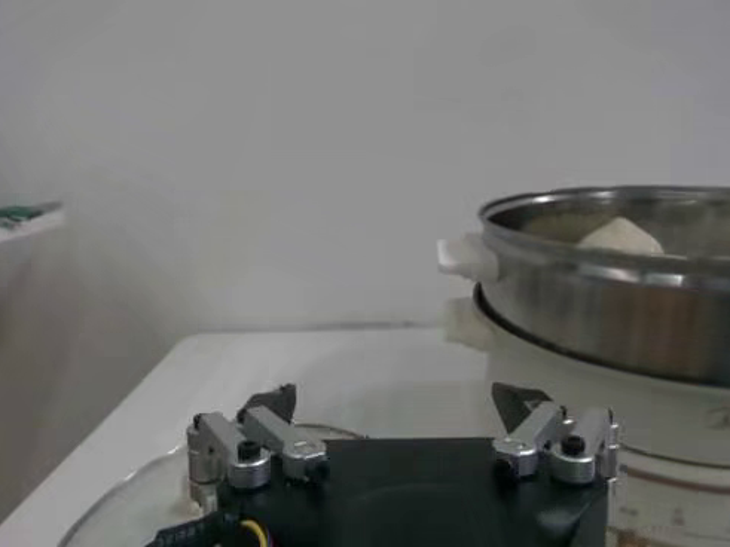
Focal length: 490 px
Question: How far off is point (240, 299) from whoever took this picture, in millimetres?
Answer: Estimated at 751mm.

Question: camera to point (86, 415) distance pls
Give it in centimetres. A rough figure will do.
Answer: Looks like 83cm.

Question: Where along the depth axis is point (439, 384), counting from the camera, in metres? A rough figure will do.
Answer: Roughly 0.58m from the viewpoint.

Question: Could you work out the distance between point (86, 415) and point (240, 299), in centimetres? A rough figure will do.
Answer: That's roughly 36cm.

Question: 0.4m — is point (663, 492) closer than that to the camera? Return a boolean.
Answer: true

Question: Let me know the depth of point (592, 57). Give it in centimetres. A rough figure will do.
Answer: It's 61cm away.

